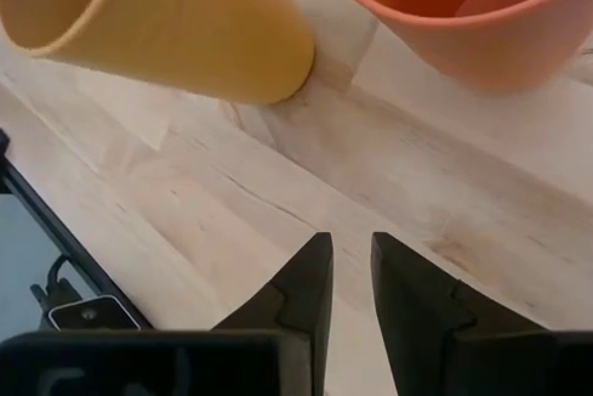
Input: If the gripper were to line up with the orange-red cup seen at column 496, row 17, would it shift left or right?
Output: right
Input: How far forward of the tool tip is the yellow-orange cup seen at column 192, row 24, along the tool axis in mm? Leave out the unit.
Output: 50
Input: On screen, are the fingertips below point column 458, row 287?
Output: no
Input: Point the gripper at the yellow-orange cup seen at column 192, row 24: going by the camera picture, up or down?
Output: up
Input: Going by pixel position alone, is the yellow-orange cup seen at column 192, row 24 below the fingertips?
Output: no
